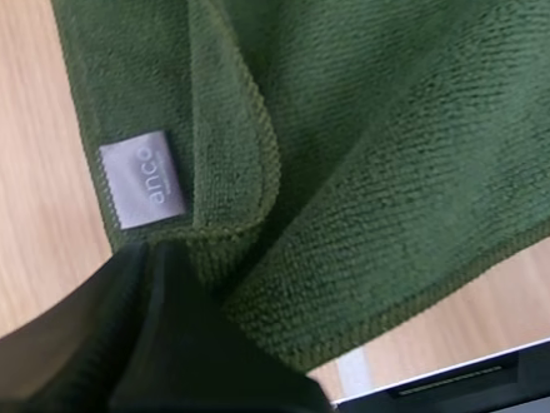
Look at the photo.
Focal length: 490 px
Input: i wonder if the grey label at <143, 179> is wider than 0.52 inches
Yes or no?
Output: yes
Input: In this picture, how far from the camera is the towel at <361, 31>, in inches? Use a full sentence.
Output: In camera coordinates, the towel at <361, 31> has a depth of 7.5 inches.
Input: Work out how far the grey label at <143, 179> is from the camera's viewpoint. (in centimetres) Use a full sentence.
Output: Looking through the camera, the grey label at <143, 179> is about 18.0 centimetres away.
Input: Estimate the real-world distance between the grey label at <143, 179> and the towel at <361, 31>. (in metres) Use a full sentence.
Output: In the real scene, the grey label at <143, 179> and the towel at <361, 31> are separated by 0.102 metres, point to point.
